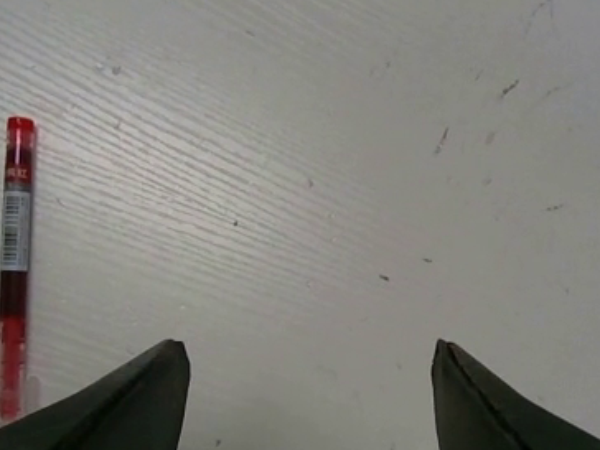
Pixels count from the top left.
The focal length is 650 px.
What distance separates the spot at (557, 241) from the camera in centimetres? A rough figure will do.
30 centimeters
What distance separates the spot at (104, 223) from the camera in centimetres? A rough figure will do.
26 centimeters
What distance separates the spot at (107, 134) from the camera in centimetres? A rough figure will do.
27 centimeters
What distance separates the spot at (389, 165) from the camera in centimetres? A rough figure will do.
29 centimeters
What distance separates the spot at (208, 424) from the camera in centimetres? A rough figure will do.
26 centimeters
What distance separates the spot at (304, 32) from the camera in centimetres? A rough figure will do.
29 centimeters
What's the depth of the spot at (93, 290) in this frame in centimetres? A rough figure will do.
26 centimeters
